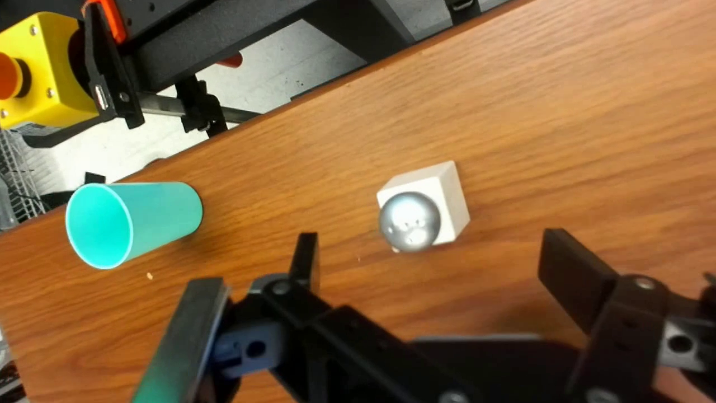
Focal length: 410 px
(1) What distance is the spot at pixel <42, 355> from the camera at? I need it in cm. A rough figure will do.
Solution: 37cm.
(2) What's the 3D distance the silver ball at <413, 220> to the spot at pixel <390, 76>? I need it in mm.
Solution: 97mm.
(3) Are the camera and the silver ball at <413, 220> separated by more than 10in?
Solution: No.
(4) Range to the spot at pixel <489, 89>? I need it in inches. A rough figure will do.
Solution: 9in.
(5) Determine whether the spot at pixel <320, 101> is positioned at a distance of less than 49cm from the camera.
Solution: Yes.
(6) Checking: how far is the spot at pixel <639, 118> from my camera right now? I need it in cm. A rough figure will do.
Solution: 20cm.
